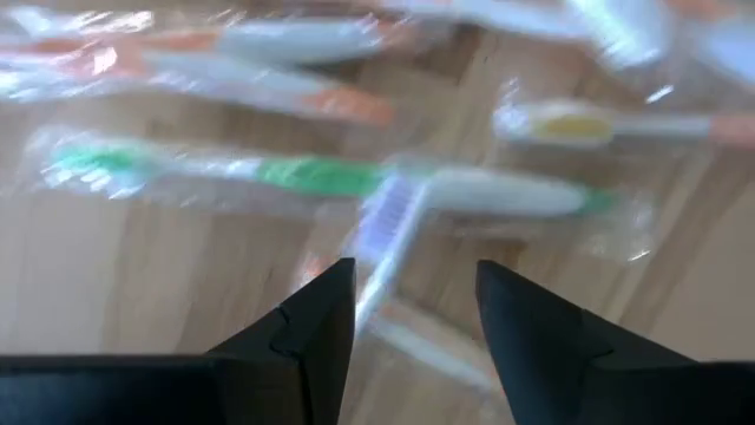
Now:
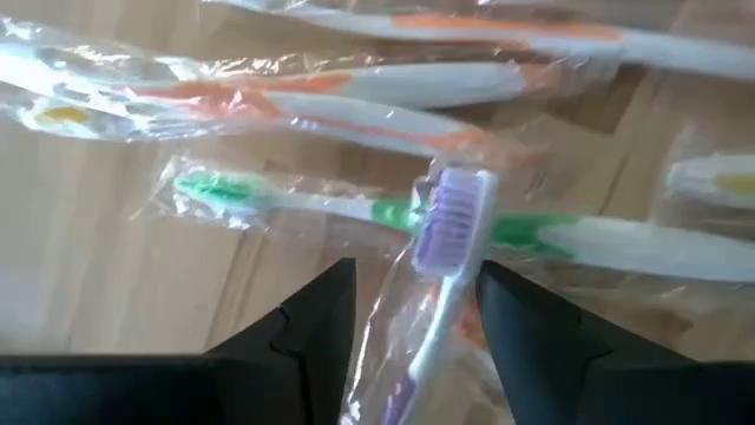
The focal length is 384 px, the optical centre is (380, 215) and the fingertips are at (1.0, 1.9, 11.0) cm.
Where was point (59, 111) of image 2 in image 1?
out of view
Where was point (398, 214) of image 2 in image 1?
[281, 174]
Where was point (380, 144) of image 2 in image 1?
[259, 103]
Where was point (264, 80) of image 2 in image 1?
[135, 36]
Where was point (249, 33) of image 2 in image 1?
out of view
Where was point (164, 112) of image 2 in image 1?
[26, 70]
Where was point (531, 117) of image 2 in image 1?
[389, 72]
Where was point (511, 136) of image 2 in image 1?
[374, 90]
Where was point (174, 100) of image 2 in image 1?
[36, 57]
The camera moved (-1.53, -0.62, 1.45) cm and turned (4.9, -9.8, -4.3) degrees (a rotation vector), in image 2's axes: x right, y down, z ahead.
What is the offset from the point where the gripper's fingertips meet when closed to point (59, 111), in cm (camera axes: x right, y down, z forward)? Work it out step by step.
Same point in image 1: out of view, so can't triangulate
Depth by eye ~ 12.7 cm
Right of the camera ~ -10.8 cm
Down from the camera ~ -3.5 cm
Offset = (right, down, depth) - fingertips = (-10.8, -3.5, 12.7) - (1.0, 1.9, 11.0) = (-11.8, -5.4, 1.7) cm
Between the fingers? no
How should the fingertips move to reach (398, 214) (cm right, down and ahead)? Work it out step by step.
Same point in image 1: (281, 174)
Lens distortion: small
Corrected for the turn = (281, 174) rotated by (-4.9, 9.8, 4.3) degrees = (351, 203)
Shift in x = 351 - 398 = -47 px
Pixels from centre = 351 - 380 = -29 px
Depth = (focal length * move right - pixels from centre * move ahead) / shift = (384 * (-1.53) - (-29) * 1.45) / (-47) = (-587.52 - (-42.05)) / (-47) = -545.47 / (-47) = 11.6 cm
Right of the camera = (x - centre x) * depth / focal length = (398 - 380) * 11.6 / 384 = 0.5 cm
Down from the camera = (y - centre y) * depth / focal length = (214 - 215) * 11.6 / 384 = 0.0 cm
Offset = (right, down, depth) - fingertips = (0.5, 0.0, 11.6) - (1.0, 1.9, 11.0) = (-0.5, -1.9, 0.6) cm
Between the fingers? maybe
